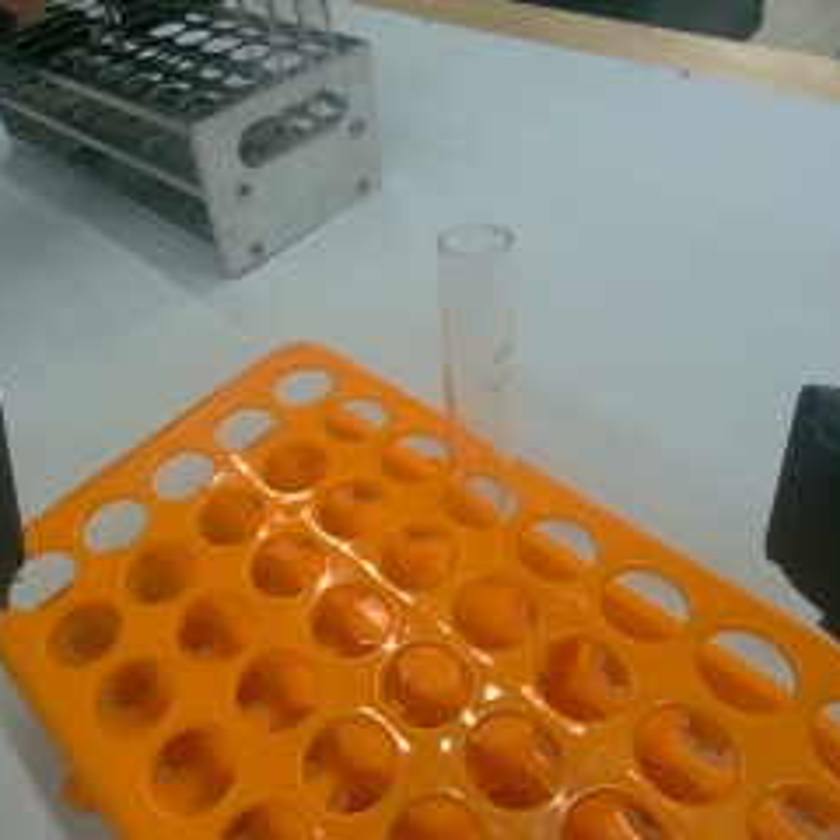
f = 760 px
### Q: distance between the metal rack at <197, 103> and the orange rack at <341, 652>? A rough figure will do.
Best guess: 251mm.

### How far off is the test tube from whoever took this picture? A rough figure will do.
Around 148mm.

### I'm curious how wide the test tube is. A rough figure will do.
14mm

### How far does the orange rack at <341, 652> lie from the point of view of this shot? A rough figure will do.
I'd estimate 169mm.

